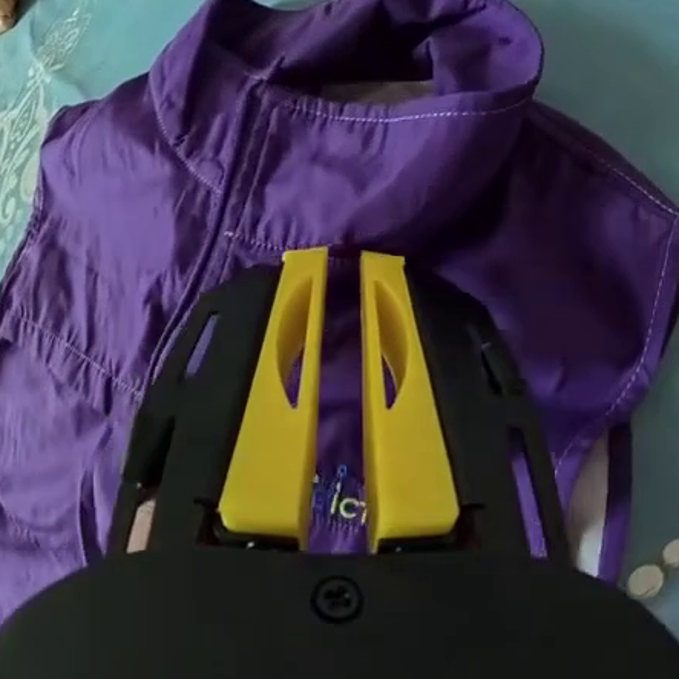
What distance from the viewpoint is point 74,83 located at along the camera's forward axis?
0.321 metres

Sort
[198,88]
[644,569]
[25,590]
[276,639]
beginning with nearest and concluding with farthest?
[276,639] → [644,569] → [198,88] → [25,590]

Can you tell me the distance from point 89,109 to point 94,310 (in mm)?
144

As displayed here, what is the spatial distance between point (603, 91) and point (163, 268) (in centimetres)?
26.1

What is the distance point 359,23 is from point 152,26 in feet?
0.788

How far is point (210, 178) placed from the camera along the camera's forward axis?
21.0cm

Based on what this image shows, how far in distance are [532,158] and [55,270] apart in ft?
1.081

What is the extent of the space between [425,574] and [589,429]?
0.144 meters

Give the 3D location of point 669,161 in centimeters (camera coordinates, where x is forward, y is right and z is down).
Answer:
(16.5, 16.7, -8.2)

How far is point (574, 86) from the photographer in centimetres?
18.2

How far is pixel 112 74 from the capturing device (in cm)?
30.2

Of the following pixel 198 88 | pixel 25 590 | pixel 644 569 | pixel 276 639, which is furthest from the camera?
pixel 25 590

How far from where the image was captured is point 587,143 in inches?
6.55

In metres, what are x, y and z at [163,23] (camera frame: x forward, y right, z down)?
(0.288, -0.156, -0.267)

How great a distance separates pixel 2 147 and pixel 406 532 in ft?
1.779

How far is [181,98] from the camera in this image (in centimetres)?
21.9

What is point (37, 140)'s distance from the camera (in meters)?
0.334

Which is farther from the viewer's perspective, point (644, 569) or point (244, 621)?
point (644, 569)

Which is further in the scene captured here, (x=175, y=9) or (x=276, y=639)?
(x=175, y=9)

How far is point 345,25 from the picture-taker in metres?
0.179

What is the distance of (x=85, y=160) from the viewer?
253 mm

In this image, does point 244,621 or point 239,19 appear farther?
point 239,19

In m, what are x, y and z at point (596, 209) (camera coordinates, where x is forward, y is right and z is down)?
(0.167, 0.117, -0.055)
